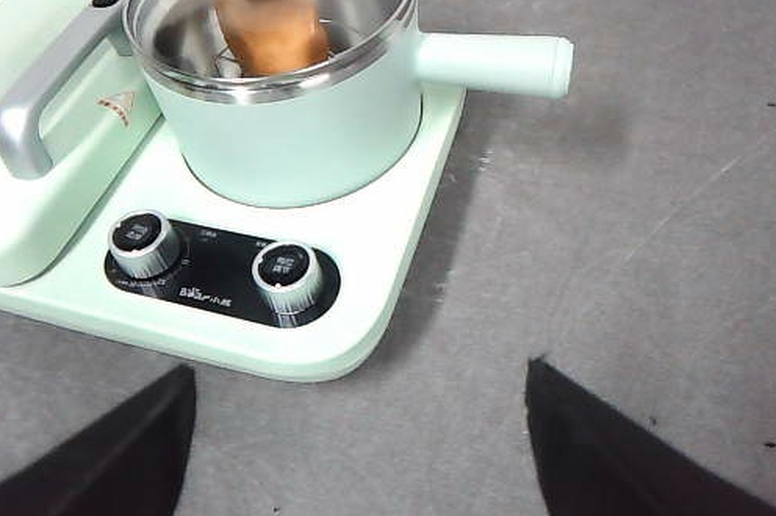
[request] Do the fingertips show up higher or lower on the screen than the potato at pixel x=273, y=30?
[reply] Lower.
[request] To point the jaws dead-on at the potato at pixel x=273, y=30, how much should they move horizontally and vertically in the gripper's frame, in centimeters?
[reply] Left 4.5 cm, up 2.9 cm.
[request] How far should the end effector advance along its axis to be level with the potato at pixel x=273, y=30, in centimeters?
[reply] 28.2 cm.
